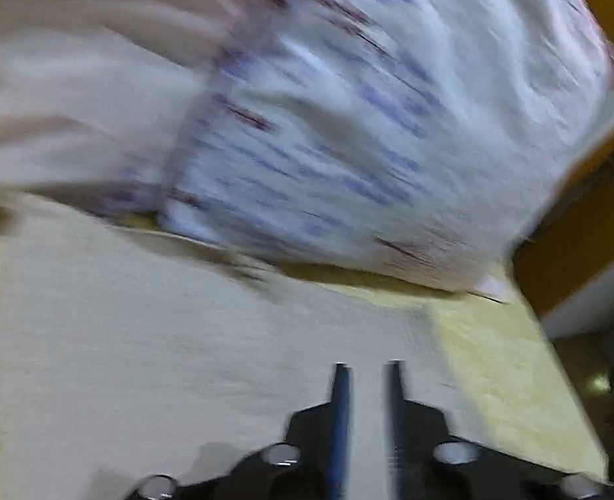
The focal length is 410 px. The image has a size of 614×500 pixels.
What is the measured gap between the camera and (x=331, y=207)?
283mm

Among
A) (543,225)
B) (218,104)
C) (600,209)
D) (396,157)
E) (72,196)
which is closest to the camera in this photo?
(72,196)

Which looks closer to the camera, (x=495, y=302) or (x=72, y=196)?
(x=72, y=196)

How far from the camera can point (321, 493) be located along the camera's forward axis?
0.072m

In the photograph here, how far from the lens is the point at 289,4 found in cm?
21.7

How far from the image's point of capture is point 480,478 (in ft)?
0.205

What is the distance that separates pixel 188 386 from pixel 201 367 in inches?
0.60

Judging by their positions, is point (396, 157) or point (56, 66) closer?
point (56, 66)

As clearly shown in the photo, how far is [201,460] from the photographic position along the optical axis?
7.55 inches

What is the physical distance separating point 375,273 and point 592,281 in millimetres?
1462

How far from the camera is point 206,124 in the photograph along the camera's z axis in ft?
0.826

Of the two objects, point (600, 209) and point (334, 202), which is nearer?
point (334, 202)

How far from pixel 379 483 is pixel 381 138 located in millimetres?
231

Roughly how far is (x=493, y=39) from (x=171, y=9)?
22.2 centimetres

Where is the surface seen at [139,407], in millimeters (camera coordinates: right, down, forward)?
(-92, 81, 192)

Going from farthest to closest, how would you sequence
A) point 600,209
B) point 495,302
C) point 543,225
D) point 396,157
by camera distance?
point 543,225, point 600,209, point 495,302, point 396,157

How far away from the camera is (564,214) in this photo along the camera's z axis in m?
1.429

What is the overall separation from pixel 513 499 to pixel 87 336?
214 mm

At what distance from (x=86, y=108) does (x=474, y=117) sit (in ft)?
0.855

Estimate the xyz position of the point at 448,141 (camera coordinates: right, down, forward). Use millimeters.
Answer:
(102, -81, 280)

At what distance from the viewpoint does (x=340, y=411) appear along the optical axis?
97 millimetres

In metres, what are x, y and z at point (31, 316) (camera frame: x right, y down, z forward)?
(-0.154, 0.033, 0.184)

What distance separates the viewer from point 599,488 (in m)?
0.053
